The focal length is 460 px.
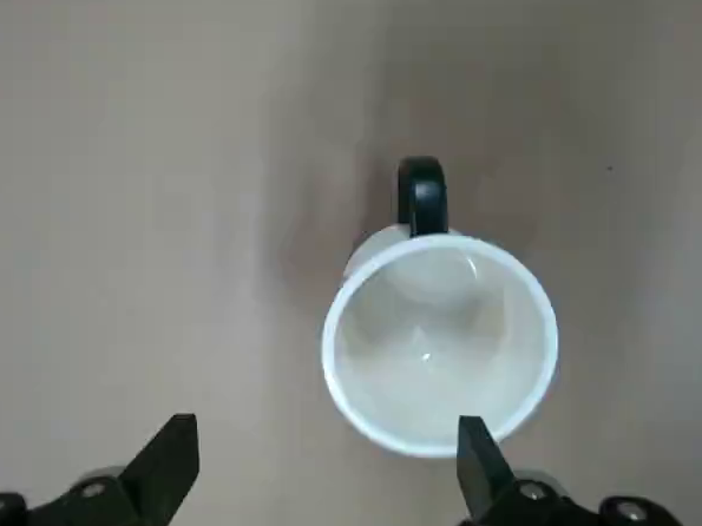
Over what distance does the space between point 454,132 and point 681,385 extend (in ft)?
0.69

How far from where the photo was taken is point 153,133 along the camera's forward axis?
0.25 metres

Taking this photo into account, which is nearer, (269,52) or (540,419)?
(269,52)

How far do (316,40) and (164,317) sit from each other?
0.581ft

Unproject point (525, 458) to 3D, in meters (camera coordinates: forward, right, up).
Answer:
(0.286, 0.111, -0.125)

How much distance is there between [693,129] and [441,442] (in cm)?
21.6

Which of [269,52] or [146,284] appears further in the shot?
[146,284]

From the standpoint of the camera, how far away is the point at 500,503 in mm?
92

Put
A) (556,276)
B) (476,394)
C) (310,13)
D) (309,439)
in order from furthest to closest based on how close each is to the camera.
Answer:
(309,439) > (556,276) > (310,13) > (476,394)

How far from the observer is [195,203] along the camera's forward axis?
0.26 meters

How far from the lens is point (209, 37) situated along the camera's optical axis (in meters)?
0.24

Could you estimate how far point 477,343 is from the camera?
0.23 meters

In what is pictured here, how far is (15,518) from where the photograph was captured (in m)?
0.09

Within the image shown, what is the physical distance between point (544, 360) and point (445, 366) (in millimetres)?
64

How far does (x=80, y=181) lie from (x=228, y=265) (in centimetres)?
9.3

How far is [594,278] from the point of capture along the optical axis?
26.3cm

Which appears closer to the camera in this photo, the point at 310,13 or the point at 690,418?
the point at 310,13

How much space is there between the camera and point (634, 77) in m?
0.24

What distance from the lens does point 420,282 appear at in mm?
251

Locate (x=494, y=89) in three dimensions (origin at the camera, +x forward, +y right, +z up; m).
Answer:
(0.243, 0.076, 0.092)

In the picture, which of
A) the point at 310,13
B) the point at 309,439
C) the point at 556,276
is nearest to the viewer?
the point at 310,13

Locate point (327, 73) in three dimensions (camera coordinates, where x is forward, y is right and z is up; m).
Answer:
(0.242, -0.012, 0.099)

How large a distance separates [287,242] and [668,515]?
20.8cm
